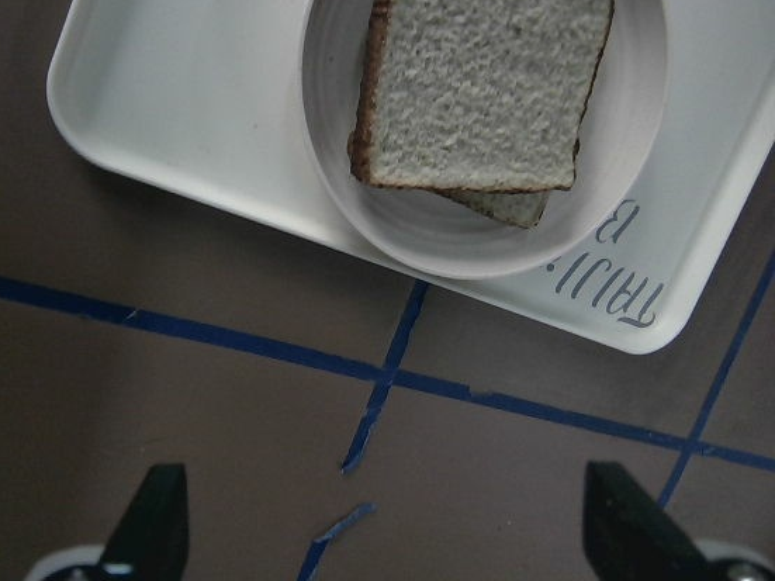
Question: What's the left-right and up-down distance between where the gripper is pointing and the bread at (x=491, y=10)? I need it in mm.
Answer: 55 mm right; 142 mm up

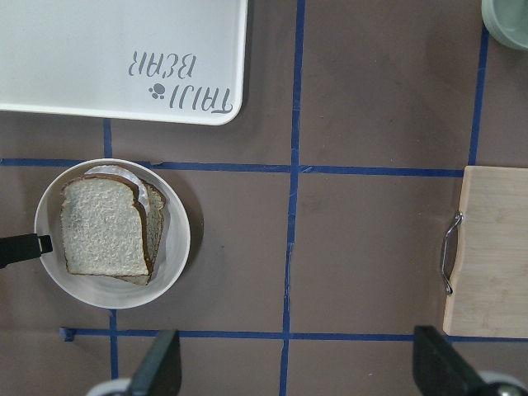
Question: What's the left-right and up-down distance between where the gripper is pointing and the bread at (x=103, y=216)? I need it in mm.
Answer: 209 mm left; 2 mm up

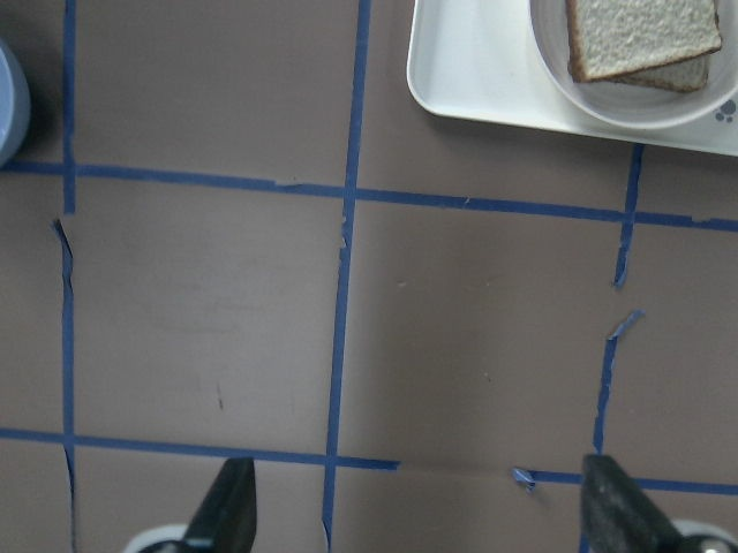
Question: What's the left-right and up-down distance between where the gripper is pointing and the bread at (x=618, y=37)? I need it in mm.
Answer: 174 mm right; 213 mm up

